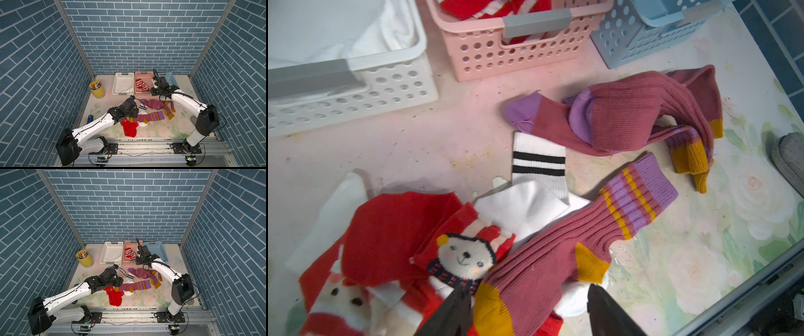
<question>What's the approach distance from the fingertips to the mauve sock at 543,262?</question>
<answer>8cm</answer>
